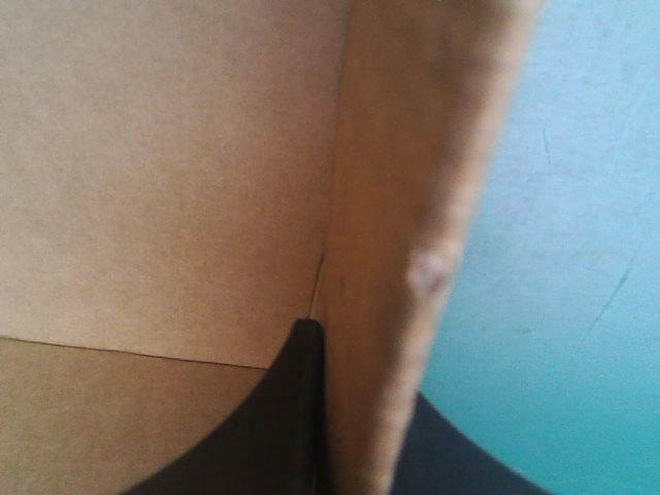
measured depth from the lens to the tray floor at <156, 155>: 17.2 centimetres
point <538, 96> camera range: 16.8 centimetres
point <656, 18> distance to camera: 16.3 centimetres
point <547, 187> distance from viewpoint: 17.4 centimetres
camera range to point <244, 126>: 16.9 centimetres
